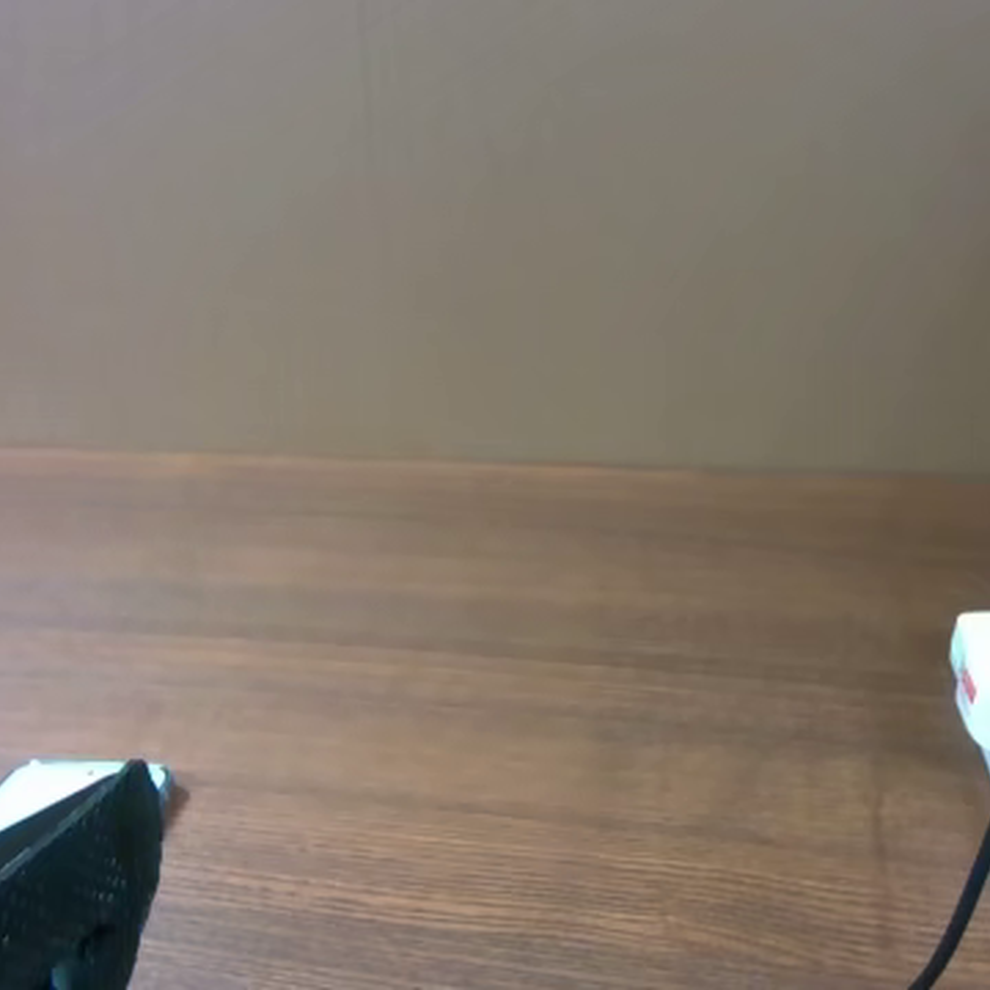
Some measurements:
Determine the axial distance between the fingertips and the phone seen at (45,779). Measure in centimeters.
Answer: 20.1 cm.
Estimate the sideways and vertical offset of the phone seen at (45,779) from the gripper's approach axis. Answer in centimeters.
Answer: 22.0 cm to the left and 18.0 cm down.
